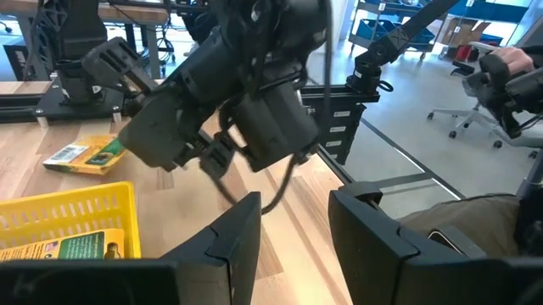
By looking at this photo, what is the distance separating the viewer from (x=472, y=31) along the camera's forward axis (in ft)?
14.744

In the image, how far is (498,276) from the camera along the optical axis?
0.121 ft

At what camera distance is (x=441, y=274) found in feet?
0.155

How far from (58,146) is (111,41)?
0.227 m

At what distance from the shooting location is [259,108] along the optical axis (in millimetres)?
234

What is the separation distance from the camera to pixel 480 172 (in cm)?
210.8

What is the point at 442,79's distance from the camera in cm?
419.3

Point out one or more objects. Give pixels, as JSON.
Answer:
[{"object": "seated person", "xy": [514, 59]}]

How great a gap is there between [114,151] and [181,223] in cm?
16.3

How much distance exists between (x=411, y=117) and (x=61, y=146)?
3.031m

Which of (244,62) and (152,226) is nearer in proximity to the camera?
(244,62)

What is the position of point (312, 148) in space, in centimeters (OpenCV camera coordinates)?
(3.5, -0.6, 24.8)

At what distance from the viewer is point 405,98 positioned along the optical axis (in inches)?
130.22

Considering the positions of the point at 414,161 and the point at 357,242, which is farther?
the point at 414,161

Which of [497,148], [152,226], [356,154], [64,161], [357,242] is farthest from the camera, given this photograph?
[497,148]

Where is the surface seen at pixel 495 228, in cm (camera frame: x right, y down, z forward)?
(50.0, 16.5, 61.2)

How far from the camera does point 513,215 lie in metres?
0.634

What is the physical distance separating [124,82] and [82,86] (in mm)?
240
